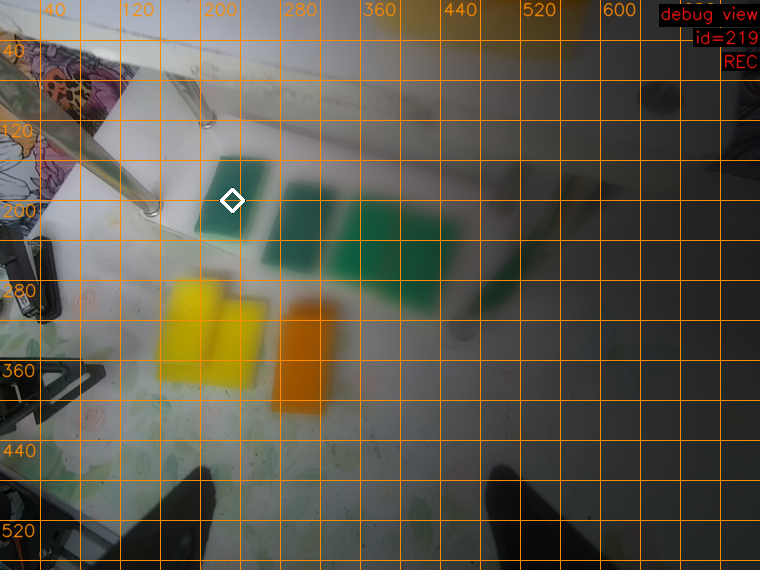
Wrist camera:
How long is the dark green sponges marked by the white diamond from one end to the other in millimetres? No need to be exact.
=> 118 millimeters
